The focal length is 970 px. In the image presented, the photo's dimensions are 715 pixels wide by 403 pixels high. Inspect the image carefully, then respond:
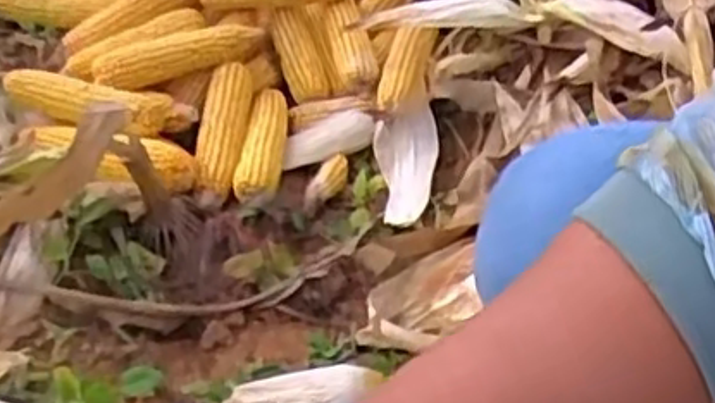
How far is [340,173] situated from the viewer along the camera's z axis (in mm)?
1213

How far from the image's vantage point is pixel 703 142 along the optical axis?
13.28 inches

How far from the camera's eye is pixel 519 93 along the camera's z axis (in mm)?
1111

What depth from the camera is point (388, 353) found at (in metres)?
0.983

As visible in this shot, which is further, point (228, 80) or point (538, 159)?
point (228, 80)

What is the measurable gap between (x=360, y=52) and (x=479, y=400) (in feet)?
3.225

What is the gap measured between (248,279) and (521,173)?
0.671 m

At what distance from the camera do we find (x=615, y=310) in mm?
315

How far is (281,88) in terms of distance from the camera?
4.277 ft

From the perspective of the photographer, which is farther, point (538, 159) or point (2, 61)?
point (2, 61)

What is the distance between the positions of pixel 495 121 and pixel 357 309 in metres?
0.271

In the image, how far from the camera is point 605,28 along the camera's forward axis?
107.9 cm

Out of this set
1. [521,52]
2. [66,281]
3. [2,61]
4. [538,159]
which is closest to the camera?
[538,159]

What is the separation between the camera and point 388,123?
1.210 m

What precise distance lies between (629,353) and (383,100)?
92.8 cm

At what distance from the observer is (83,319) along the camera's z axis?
39.80 inches

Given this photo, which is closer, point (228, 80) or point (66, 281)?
point (66, 281)

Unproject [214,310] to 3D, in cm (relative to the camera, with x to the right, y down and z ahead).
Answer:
(-14.5, 11.3, 104.0)

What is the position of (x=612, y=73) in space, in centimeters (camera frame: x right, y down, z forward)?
(29.1, -14.7, 108.4)

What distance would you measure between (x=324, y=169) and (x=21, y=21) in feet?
1.674

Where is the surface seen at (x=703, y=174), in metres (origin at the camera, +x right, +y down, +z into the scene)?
(0.119, -0.009, 0.324)

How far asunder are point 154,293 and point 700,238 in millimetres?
805

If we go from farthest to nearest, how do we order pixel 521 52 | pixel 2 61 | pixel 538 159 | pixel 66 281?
pixel 2 61
pixel 521 52
pixel 66 281
pixel 538 159
